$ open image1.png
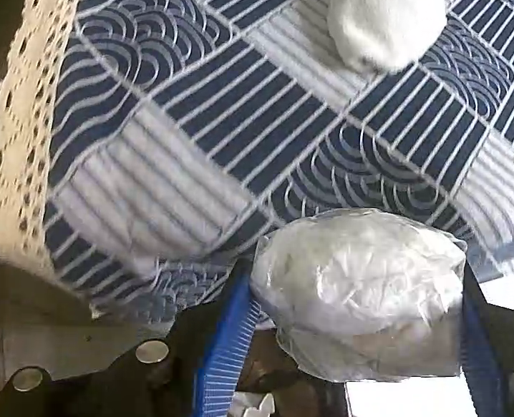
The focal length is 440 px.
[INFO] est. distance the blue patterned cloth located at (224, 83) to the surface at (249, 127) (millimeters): 29
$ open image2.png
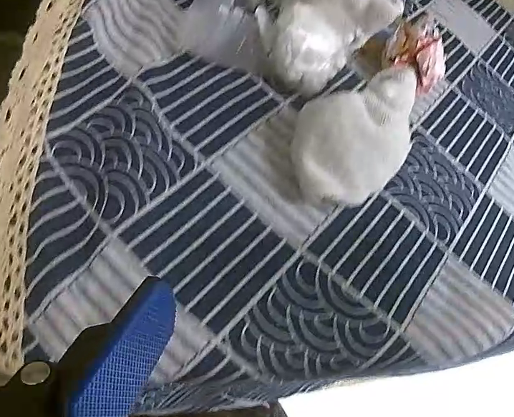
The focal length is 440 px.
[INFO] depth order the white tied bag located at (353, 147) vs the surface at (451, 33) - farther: surface at (451, 33)
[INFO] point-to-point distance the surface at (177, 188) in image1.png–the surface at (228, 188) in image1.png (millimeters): 24
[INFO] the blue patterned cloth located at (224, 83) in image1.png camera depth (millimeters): 226
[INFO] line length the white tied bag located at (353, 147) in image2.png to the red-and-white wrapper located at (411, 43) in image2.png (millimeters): 118
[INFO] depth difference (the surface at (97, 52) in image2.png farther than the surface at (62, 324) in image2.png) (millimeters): 69
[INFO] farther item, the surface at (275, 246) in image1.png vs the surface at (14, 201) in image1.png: surface at (14, 201) in image1.png
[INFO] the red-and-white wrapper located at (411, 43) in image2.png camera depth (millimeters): 298
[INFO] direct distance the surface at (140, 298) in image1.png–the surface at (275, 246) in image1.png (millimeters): 150
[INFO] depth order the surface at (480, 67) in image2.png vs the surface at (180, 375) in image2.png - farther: surface at (480, 67) in image2.png
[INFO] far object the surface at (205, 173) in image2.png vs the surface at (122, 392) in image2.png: surface at (205, 173) in image2.png
